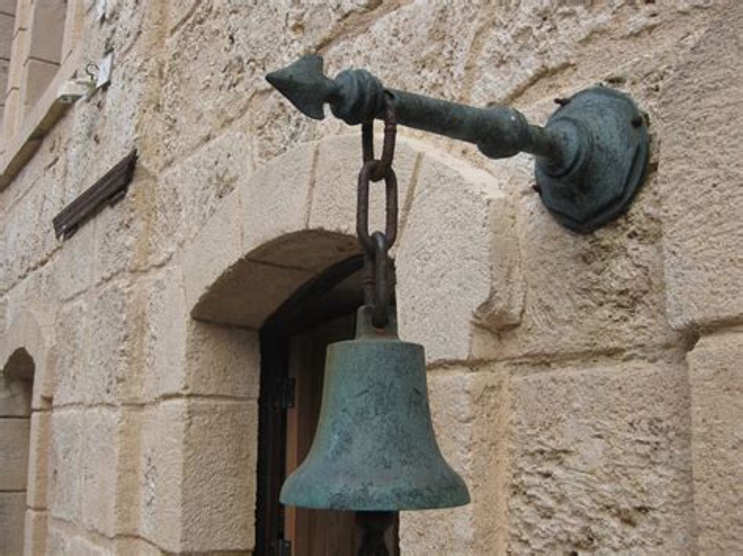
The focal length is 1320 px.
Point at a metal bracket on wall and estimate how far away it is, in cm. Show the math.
Location: (561, 148)
Edges: (267, 75), (643, 173)
Size in pixels = √((643 − 267)² + (173 − 75)²) = 389 px
Actual size ≈ 45.5 cm
Distance from the camera = focal length × actual size ÷ size in pixels = 1320 × 45.5 ÷ 389 = 154.4 cm
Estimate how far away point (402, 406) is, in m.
1.401
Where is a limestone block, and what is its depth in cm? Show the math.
Location: (453, 260)
Edges: (449, 359), (460, 163)
Size in pixels = √((460 − 449)² + (359 − 163)²) = 196 px
Actual size ≈ 25.7 cm
Distance from the camera = focal length × actual size ÷ size in pixels = 1320 × 25.7 ÷ 196 = 173.1 cm
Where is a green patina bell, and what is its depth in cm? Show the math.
Location: (375, 431)
Edges: (370, 307), (375, 511)
Size in pixels = √((375 − 370)² + (511 − 307)²) = 204 px
Actual size ≈ 21.5 cm
Distance from the camera = focal length × actual size ÷ size in pixels = 1320 × 21.5 ÷ 204 = 139.1 cm
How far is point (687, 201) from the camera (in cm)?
143.9
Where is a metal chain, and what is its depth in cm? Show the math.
Location: (389, 235)
Edges: (376, 326), (386, 94)
Size in pixels = √((386 − 376)² + (326 − 94)²) = 232 px
Actual size ≈ 23.7 cm
Distance from the camera = focal length × actual size ÷ size in pixels = 1320 × 23.7 ÷ 232 = 134.8 cm
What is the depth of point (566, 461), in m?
1.585
